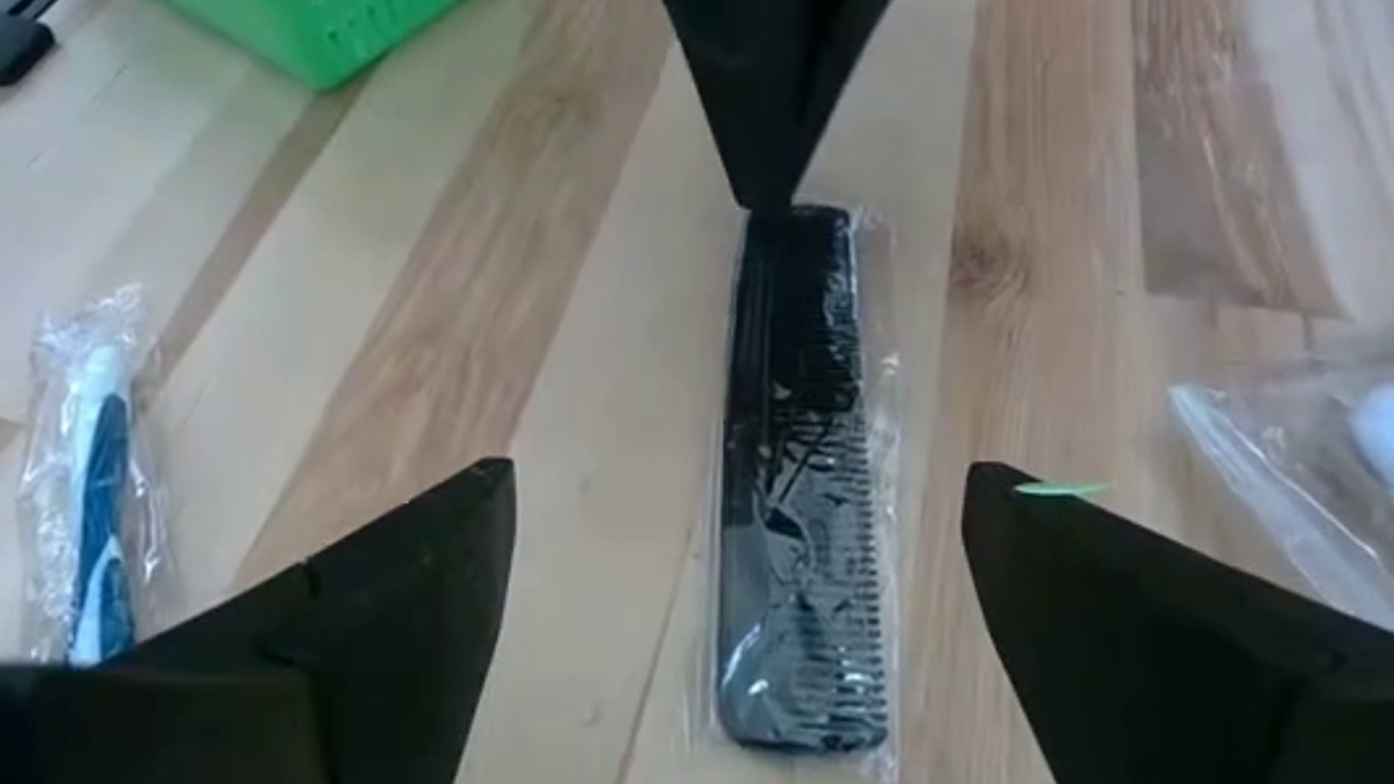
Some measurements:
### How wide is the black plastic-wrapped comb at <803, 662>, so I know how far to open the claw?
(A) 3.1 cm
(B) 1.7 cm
A

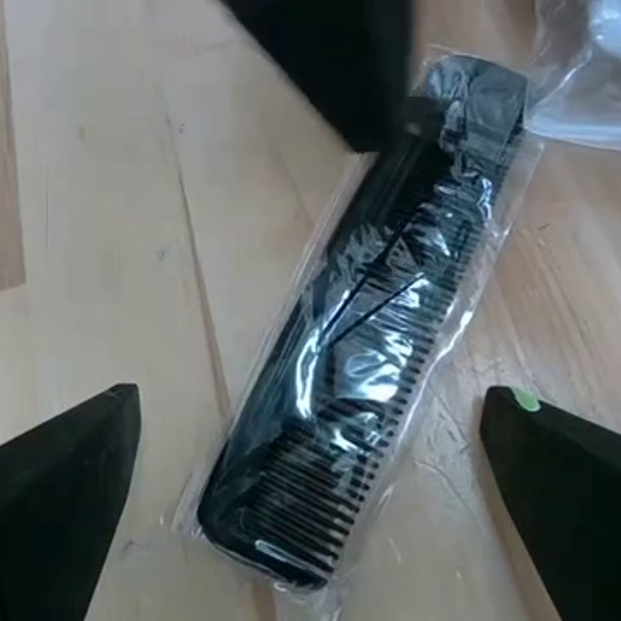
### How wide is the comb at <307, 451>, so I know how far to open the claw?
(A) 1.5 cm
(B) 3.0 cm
B

